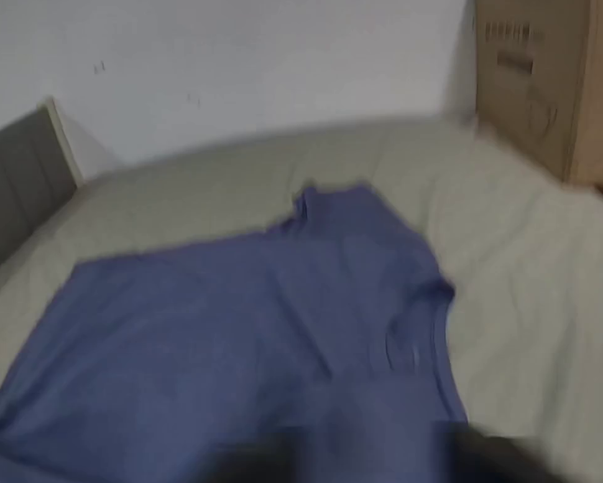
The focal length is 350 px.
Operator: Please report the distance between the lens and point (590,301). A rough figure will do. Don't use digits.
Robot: Thirty-one centimetres
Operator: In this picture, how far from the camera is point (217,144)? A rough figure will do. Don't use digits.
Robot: One hundred eleven centimetres
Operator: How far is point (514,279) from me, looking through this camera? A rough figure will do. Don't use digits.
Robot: Thirty-seven centimetres
